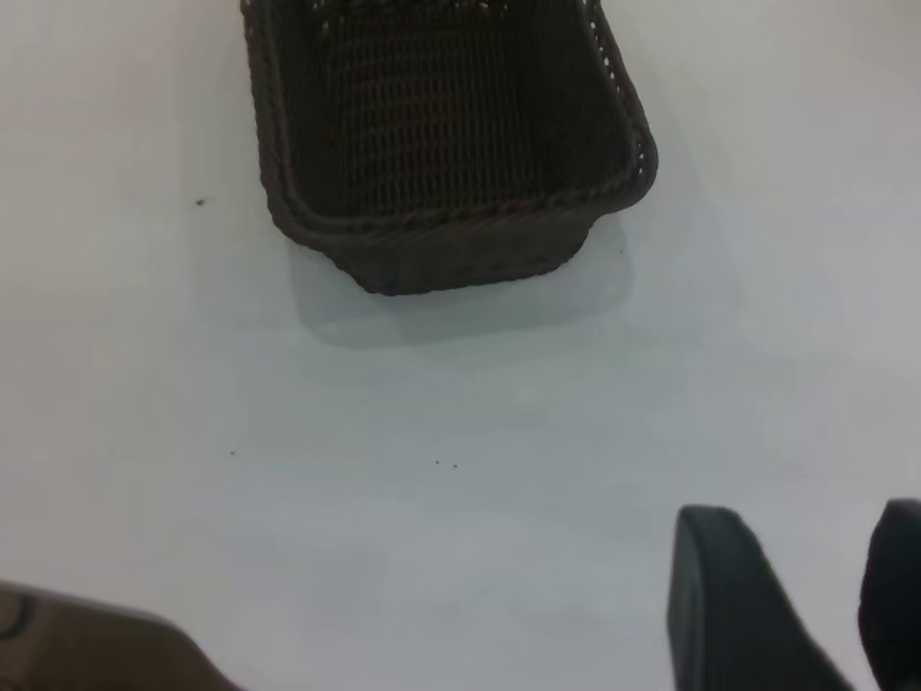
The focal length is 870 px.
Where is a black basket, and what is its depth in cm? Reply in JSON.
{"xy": [449, 143], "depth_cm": 56.7}
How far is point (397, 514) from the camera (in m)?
0.452
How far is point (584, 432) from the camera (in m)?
0.477
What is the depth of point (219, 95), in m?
0.593
